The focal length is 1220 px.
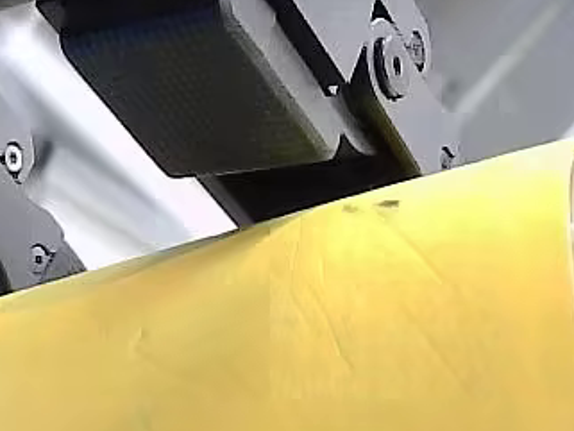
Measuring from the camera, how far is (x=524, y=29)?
228.9cm

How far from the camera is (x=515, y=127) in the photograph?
2.310 m

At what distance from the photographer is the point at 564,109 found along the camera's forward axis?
89.98 inches

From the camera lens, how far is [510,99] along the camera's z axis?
90.86 inches
